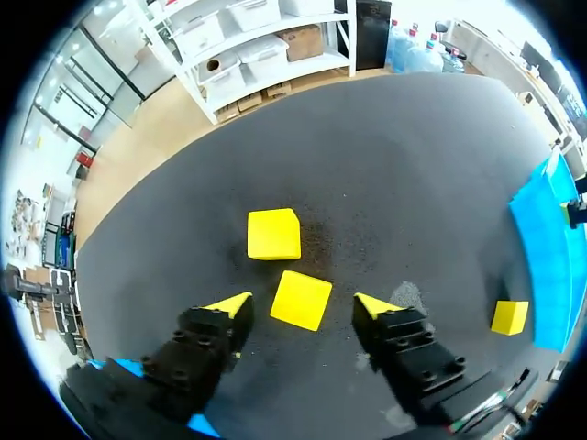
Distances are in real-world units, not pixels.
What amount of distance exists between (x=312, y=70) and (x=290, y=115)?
49.75 inches

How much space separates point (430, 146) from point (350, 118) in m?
0.087

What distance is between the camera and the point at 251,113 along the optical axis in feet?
0.622

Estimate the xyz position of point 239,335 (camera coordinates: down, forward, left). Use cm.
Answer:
(6.0, 8.9, 3.4)

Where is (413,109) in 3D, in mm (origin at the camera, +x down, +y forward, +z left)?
(-131, 166, -127)

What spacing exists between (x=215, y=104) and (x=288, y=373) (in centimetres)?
143.8

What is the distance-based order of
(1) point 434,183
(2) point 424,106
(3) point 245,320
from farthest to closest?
(2) point 424,106
(1) point 434,183
(3) point 245,320

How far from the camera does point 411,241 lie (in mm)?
134

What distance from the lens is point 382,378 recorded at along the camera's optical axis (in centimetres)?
10.9

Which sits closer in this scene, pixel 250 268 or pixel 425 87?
pixel 250 268

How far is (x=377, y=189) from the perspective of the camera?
14.9 cm

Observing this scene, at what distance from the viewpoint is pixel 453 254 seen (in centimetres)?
12.5

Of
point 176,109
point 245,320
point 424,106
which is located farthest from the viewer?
point 176,109

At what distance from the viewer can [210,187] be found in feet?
0.560

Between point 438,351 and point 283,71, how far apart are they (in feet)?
4.674

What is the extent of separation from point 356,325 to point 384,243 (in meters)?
0.066

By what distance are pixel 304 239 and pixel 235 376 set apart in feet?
0.455

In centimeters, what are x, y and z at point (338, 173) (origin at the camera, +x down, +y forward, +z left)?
(-4.2, 15.6, -3.1)

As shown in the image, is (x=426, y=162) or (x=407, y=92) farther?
(x=407, y=92)

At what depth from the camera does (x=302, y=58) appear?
102.8cm

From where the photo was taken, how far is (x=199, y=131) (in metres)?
1.201

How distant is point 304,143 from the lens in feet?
0.553
